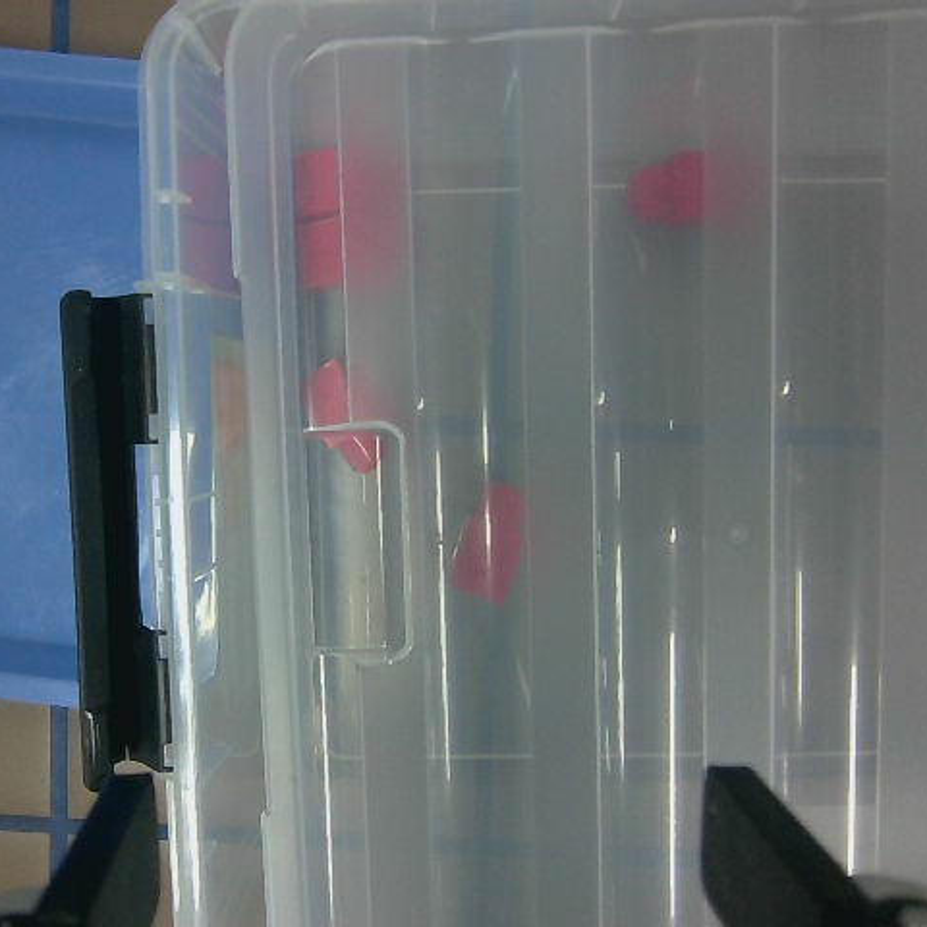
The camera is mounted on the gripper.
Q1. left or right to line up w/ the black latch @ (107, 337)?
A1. left

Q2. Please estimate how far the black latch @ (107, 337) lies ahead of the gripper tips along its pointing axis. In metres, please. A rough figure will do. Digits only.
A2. 0.16

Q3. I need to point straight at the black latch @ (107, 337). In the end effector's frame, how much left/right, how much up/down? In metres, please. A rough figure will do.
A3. 0.10 to the left, 0.09 up

